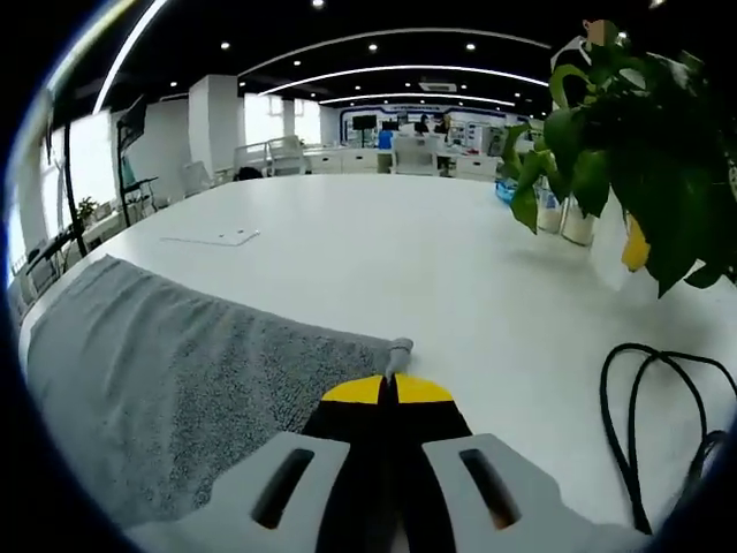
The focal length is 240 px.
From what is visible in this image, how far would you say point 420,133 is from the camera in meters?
2.866

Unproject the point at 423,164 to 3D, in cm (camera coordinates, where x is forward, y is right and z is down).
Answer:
(231.7, 42.8, -107.9)

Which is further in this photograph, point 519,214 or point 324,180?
point 324,180

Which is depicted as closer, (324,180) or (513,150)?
(513,150)

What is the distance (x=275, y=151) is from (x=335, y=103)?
14.334 feet

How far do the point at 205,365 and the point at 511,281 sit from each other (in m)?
0.267

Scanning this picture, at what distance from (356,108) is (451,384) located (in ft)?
23.098

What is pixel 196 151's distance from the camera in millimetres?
3090

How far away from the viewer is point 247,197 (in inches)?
22.66

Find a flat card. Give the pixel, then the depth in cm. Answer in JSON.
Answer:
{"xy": [213, 239], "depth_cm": 32.0}

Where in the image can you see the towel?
(173,369)

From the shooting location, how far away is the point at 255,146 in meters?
2.454

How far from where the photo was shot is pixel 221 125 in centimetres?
314.4

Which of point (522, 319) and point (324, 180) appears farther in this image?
point (324, 180)

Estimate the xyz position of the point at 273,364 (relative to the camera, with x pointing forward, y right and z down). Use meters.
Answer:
(0.134, -0.067, 0.059)

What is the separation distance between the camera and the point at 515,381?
0.120 metres

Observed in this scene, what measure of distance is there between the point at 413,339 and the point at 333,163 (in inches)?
105.85

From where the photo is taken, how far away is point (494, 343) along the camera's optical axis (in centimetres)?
14.9

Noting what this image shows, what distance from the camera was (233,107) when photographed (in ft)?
10.672

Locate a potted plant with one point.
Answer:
[622,127]
